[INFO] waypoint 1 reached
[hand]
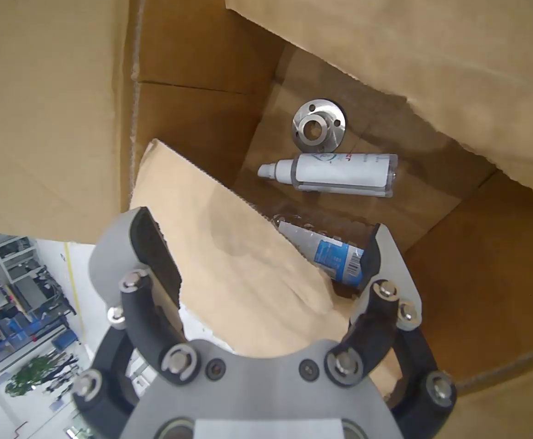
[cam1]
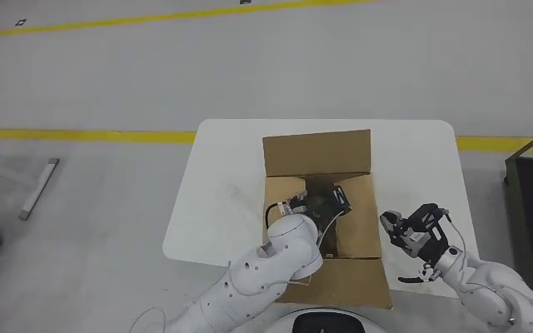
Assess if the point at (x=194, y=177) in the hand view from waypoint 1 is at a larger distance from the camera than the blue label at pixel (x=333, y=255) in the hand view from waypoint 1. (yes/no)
No
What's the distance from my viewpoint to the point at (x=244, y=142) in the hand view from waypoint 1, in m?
0.260
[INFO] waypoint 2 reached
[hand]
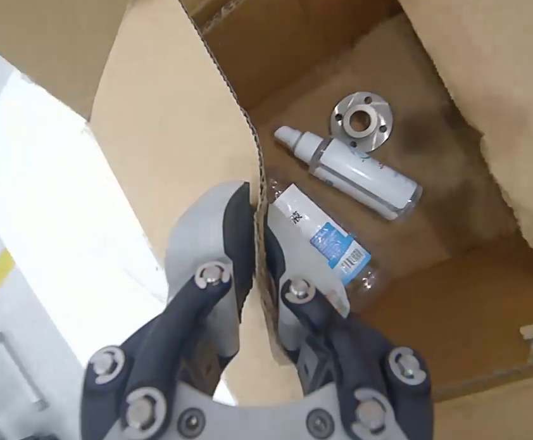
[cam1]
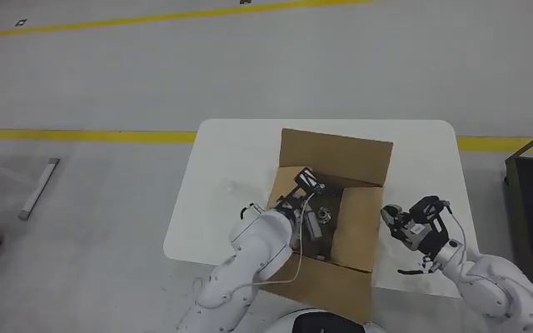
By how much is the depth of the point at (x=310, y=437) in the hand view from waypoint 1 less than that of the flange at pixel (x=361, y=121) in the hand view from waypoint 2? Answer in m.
0.223
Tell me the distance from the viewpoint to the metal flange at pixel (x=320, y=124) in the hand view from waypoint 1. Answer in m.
0.211
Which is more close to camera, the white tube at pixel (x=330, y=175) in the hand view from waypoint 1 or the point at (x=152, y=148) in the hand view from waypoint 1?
point at (x=152, y=148) in the hand view from waypoint 1
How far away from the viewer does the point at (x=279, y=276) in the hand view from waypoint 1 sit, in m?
0.145
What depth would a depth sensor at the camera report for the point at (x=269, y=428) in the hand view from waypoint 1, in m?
0.046
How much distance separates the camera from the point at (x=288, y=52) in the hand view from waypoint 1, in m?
0.211
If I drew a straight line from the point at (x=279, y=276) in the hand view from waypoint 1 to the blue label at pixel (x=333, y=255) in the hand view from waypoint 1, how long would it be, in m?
0.085
